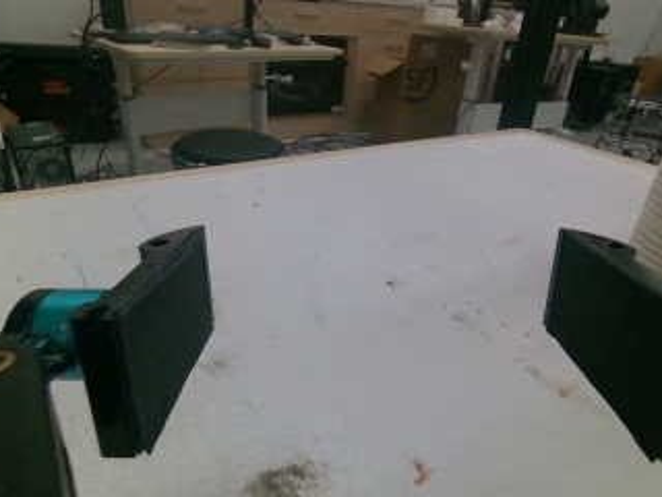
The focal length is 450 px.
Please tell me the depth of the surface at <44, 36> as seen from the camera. It's 2.361 metres away.
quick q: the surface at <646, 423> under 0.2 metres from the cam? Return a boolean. true
